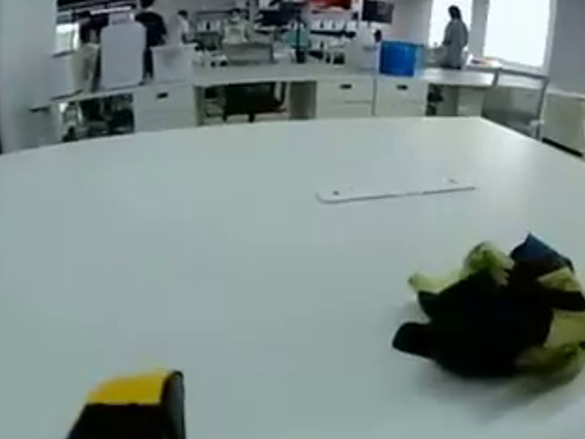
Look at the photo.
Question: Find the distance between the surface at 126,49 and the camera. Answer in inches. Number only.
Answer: 84.3

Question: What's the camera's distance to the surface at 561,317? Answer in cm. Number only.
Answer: 25.9

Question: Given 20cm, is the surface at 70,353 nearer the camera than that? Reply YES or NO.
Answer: NO

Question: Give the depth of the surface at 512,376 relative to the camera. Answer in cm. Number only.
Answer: 28.0

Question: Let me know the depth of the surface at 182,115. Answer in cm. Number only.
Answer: 231.7

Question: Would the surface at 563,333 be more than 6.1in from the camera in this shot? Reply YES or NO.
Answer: YES

